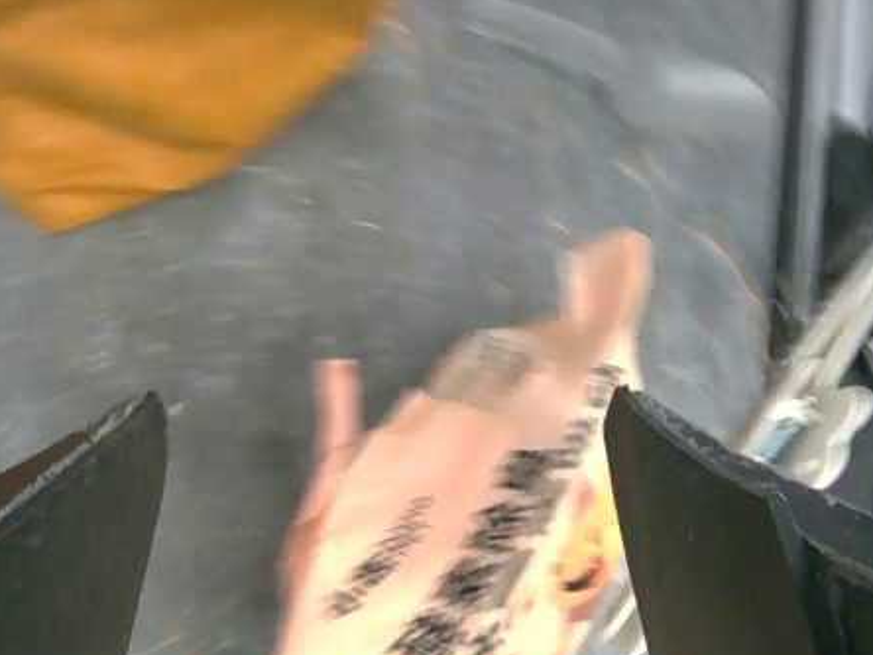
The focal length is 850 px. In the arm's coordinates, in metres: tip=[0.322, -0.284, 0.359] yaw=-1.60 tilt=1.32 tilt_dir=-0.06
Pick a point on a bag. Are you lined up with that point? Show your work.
Bag: pixel (449, 565)
Going straight down, the gripper lands at: (334, 574)
Gap right in the picture ~ 0.044 m
Gap up in the picture ~ 0.002 m
Picture right, in the arm's axes = (cos(yaw), sin(yaw)) = (cos(-1.60), sin(-1.60)) = (-0.029, -1.000)
Picture up, in the arm's axes = (-sin(yaw), cos(yaw)) = (1.000, -0.029)
Move = gap right * picture right + gap up * picture up = 0.044 * (-0.029, -1.000) + 0.002 * (1.000, -0.029) = (0.001, -0.044) m
Target = tip + move = (0.322, -0.284) + (0.001, -0.044) = (0.323, -0.328) m
Distance to move = sqrt(0.001**2 + (-0.044)**2) = 0.044 m
Lined up (within 0.02 m)? 0.044 >= 0.02, so no
